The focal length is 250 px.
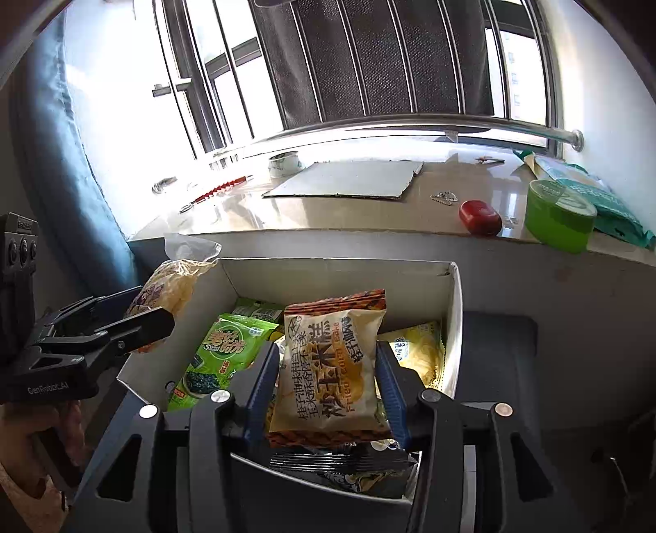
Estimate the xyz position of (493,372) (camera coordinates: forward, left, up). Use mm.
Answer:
(233, -200, -106)

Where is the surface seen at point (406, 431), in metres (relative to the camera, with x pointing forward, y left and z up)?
(0.066, -0.026, -0.047)

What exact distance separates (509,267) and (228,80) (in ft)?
2.999

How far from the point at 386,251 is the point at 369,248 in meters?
0.022

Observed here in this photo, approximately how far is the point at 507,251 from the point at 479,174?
23.5 cm

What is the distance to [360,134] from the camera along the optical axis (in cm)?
61.3

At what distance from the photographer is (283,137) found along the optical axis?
671 mm

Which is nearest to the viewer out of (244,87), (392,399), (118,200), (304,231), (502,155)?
(392,399)

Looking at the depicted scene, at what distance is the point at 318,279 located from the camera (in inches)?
10.85

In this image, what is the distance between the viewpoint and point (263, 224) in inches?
14.52

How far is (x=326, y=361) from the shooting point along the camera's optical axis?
0.105 m

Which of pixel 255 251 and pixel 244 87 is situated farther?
pixel 244 87

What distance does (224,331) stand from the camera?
267mm

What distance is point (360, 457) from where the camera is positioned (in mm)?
156

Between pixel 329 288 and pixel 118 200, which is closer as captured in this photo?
pixel 329 288

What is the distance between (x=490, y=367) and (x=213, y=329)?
0.330m

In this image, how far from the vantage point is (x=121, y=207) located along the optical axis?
516 mm

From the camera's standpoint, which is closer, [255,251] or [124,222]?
[255,251]

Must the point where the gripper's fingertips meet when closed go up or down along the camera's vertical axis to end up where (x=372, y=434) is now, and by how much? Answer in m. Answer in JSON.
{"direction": "down", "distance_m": 0.029}

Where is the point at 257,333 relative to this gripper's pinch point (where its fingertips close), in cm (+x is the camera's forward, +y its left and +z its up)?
(13.1, 7.1, -1.8)

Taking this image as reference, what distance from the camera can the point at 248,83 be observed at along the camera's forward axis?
57.9cm

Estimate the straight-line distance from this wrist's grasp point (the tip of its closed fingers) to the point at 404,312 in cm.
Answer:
15.9

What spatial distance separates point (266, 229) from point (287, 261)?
0.341 ft

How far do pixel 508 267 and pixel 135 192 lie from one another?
0.879 m

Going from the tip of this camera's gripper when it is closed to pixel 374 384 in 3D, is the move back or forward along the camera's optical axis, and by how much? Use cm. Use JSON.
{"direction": "back", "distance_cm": 3.0}

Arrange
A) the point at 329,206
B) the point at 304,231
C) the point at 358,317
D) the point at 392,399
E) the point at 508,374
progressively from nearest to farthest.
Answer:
the point at 392,399, the point at 358,317, the point at 508,374, the point at 304,231, the point at 329,206

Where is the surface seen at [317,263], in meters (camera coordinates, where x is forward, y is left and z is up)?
(0.265, 0.007, 0.020)
